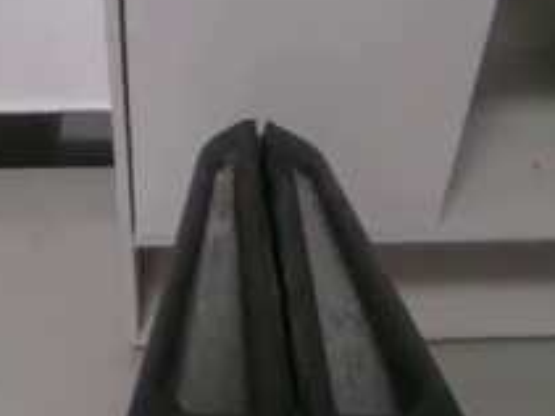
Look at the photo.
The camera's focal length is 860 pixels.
Comparing point (61, 377) with point (232, 17), the object at greater depth is point (61, 377).
Point (56, 188) appears at a camera distance of 80.5 centimeters.
Of the pair point (464, 369) and point (372, 185), the one farther out is point (464, 369).
In camera coordinates, point (424, 82) has a depth of 55.3 centimeters.
